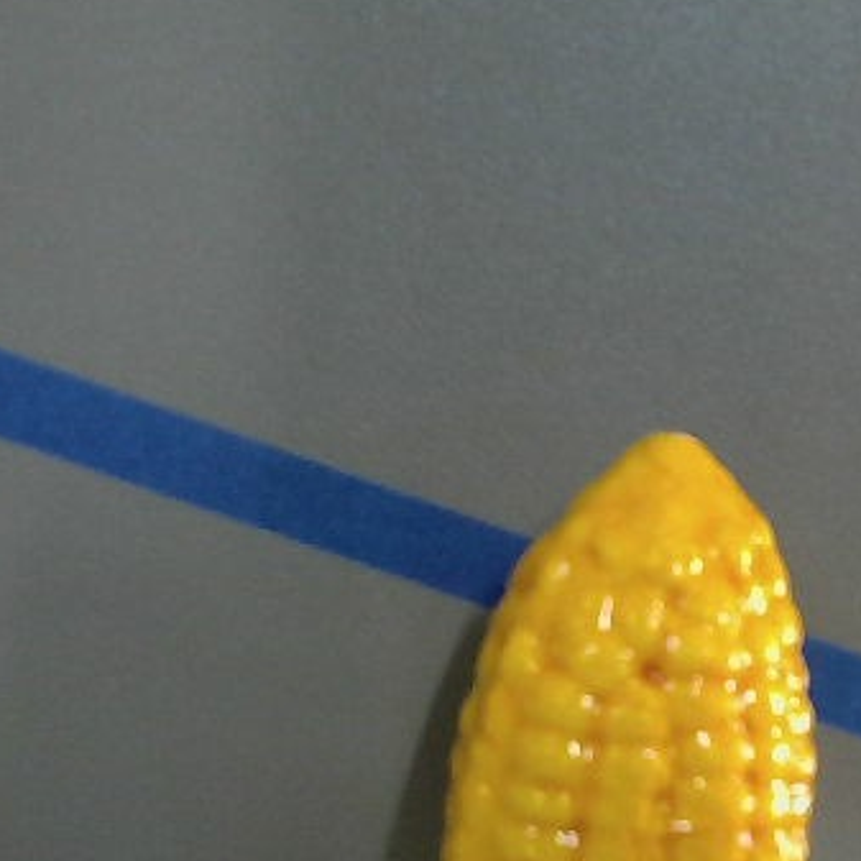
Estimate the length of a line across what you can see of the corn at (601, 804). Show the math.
Physical span ≈ 3.6 cm
Opposite edges: (449, 791), (806, 822)
Span in pixels = sqrt((806 - 449)^2 + (822 - 791)^2) = 358 px
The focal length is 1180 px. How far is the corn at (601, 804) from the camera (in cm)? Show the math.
Depth = focal length * physical span / span in pixels = 1180 * 3.6 / 358 = 11.9 cm
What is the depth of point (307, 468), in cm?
14.0
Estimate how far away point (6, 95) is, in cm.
13.3
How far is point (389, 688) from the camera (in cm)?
14.5
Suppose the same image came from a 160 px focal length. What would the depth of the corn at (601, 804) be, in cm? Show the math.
Depth = focal length * physical span / span in pixels = 160 * 3.6 / 358 = 1.6 cm
